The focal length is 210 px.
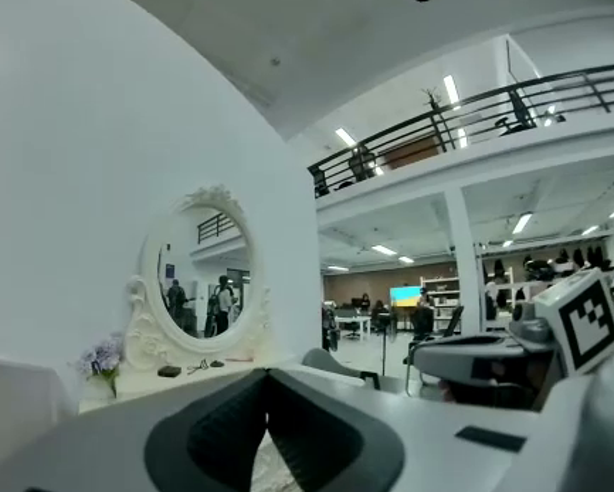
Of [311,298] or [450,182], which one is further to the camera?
[450,182]

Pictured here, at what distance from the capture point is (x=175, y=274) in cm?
68.4

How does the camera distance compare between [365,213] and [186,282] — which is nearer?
[186,282]

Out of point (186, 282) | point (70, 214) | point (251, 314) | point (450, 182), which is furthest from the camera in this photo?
point (450, 182)

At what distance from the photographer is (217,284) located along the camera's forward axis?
83.6cm

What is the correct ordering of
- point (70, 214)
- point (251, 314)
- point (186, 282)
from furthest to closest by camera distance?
point (251, 314) > point (186, 282) > point (70, 214)

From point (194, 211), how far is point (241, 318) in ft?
1.66

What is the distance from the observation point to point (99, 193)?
1.667 feet

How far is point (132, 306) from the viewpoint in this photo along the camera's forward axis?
0.54 m

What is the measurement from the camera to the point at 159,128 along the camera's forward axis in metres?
0.71

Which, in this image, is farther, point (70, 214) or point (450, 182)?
point (450, 182)

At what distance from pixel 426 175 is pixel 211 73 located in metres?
2.64

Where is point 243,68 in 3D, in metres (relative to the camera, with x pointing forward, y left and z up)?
(3.596, 1.120, 3.670)

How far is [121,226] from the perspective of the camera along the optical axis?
1.820 feet

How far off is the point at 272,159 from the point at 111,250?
1.02 meters

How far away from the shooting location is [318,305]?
1358 millimetres

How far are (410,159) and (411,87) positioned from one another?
1869mm

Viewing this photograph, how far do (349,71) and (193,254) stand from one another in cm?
445.0

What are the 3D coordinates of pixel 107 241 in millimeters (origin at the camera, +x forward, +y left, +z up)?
(510, 642, 27)

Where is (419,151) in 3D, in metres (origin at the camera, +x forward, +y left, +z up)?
(2.805, -1.574, 1.307)

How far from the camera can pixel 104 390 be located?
0.37 meters

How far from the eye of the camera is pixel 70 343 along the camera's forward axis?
0.35 meters

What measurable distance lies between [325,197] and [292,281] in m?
2.60
